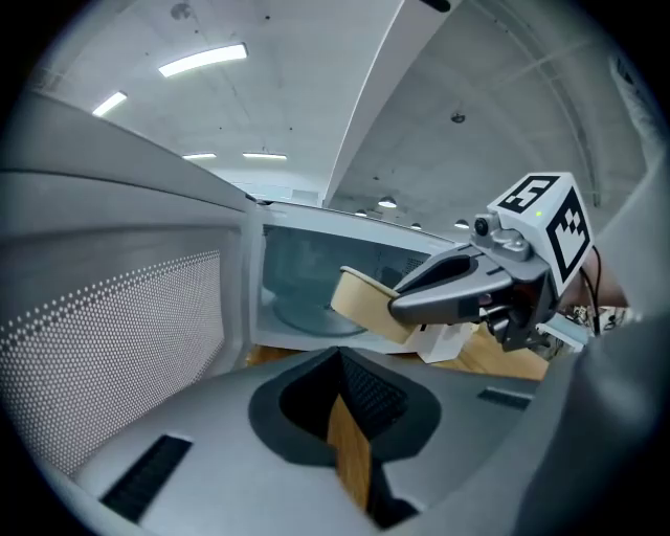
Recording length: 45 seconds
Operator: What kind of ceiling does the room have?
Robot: The room has a high white ceiling with bright lights on it.
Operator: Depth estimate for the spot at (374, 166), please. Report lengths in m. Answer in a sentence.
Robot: The distance from the camera to the spot at (374, 166) comes out to 4.08 m.
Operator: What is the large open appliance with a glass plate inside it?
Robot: It is a microwave oven.
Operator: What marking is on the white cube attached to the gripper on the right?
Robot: The cube has black and white square fiducial marker patterns on its faces.
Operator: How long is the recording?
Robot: The recording is 45 seconds long.
